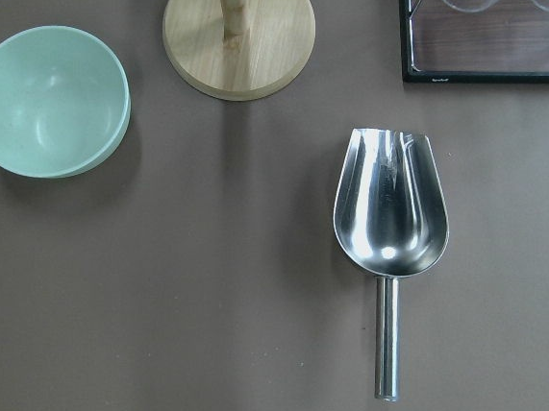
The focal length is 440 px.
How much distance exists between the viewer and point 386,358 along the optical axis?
34.3cm

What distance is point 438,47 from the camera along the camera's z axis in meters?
0.44

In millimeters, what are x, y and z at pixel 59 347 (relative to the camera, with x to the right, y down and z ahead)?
(-191, 126, 392)

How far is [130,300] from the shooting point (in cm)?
40.0

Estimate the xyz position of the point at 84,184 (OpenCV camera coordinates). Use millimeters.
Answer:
(-179, -19, 419)

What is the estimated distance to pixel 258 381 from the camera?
0.39m

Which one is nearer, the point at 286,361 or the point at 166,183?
the point at 286,361

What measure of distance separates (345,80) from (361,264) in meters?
0.19

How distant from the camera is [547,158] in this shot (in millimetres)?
427

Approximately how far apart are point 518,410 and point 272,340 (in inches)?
8.82

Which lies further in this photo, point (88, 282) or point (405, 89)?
point (405, 89)

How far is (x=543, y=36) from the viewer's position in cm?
44.4

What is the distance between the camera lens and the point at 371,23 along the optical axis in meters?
0.45

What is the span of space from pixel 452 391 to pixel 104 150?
0.36m

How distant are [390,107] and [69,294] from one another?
34.9 cm

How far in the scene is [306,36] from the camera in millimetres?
440

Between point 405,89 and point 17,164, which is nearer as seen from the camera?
point 17,164

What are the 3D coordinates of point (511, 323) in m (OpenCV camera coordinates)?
(0.214, 0.106, 0.399)

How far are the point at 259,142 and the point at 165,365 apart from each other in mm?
221

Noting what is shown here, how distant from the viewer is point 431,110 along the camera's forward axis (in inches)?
17.15

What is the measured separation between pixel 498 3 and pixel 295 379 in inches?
16.50
